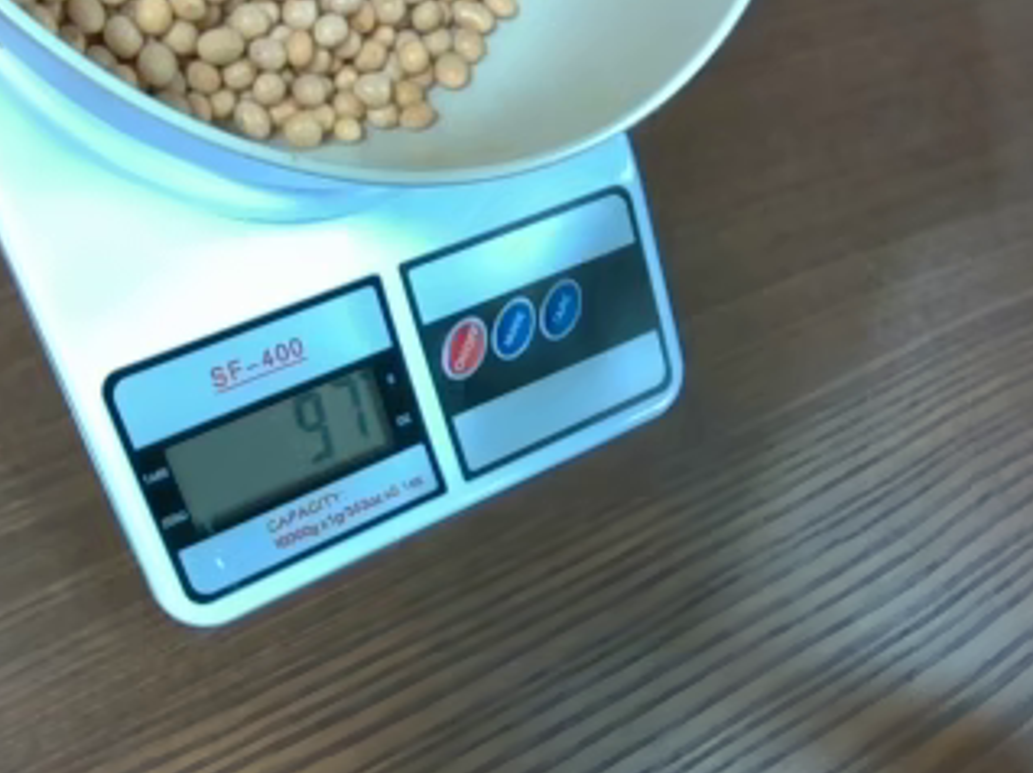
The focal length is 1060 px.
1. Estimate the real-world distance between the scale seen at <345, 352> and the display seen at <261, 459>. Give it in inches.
1.2 in
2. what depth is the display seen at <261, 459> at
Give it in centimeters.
24.0 cm
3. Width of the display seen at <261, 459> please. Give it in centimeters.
2.1 cm
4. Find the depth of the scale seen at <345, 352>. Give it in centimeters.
24.4 cm
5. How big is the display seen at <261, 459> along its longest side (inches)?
2.0 in
